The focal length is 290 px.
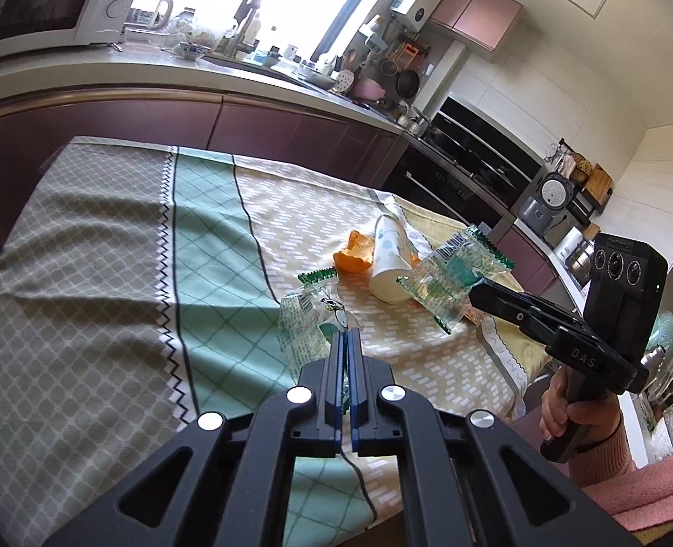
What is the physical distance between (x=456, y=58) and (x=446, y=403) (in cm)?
238.6

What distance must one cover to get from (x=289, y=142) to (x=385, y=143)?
2.999ft

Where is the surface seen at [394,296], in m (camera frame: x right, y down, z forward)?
(0.063, 0.026, 0.312)

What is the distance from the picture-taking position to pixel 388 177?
1.80 meters

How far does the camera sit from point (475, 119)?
1.74 metres

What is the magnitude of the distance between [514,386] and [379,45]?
6.802 ft

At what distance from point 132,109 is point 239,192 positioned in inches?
13.98

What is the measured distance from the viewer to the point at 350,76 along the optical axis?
1.53 meters

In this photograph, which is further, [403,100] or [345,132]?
[403,100]

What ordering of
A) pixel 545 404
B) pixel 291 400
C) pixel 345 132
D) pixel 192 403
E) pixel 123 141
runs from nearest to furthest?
pixel 291 400, pixel 192 403, pixel 545 404, pixel 123 141, pixel 345 132

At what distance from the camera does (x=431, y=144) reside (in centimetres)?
173.2

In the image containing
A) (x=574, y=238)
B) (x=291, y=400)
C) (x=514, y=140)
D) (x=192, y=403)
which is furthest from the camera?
(x=514, y=140)

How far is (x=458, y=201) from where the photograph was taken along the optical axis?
169.5 centimetres

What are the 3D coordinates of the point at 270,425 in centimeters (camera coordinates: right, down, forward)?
(-1.7, 4.0, 6.6)

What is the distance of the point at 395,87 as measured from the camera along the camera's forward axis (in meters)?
1.85

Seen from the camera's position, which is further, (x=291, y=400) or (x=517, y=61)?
(x=517, y=61)

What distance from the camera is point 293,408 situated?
73 millimetres

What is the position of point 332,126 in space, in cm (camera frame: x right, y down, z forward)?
(-1.9, -58.2, 103.0)

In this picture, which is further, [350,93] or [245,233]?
[350,93]

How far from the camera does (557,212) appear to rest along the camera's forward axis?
1.63m

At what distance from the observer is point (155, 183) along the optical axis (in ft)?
0.84

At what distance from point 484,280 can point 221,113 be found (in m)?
0.68

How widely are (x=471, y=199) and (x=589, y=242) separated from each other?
844 mm
